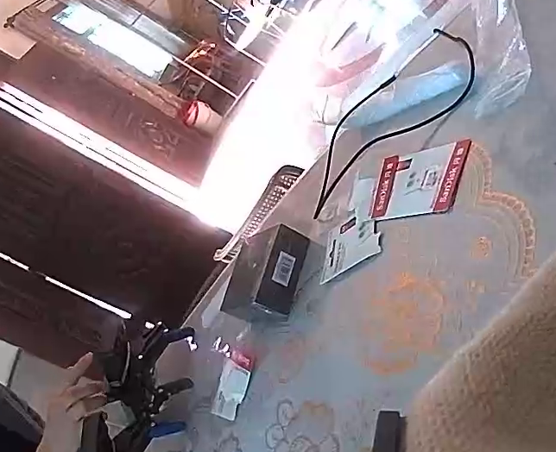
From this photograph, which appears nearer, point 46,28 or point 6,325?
point 6,325

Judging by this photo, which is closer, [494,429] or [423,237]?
[494,429]

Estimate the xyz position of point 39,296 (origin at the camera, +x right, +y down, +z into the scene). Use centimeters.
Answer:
(-159.1, 40.5, 321.7)

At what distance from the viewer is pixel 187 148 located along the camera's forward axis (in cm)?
502.6

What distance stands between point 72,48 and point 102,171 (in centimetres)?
258.8

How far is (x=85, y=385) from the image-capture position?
73.7cm

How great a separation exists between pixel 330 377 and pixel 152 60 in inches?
227.27

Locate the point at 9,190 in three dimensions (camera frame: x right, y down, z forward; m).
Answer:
(-1.681, -0.254, 2.976)

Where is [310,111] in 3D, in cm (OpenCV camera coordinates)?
(19.2, -75.1, 344.8)

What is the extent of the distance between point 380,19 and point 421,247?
314.1cm

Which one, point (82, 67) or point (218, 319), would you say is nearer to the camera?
point (218, 319)

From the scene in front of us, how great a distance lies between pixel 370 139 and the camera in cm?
64.6

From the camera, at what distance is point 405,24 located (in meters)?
2.882

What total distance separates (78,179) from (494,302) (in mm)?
3037

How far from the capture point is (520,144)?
41.1cm

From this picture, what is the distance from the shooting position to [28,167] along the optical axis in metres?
2.950

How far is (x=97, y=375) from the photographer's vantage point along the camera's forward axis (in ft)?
2.497

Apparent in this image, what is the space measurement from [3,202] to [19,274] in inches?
19.43

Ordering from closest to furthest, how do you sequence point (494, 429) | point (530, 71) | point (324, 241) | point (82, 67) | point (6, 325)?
point (494, 429), point (530, 71), point (324, 241), point (6, 325), point (82, 67)

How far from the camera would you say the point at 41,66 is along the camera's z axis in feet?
14.330

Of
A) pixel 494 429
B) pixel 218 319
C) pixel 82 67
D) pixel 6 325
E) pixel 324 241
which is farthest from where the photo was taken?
pixel 82 67

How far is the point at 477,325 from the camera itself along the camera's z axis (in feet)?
1.187

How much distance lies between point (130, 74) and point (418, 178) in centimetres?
528.8
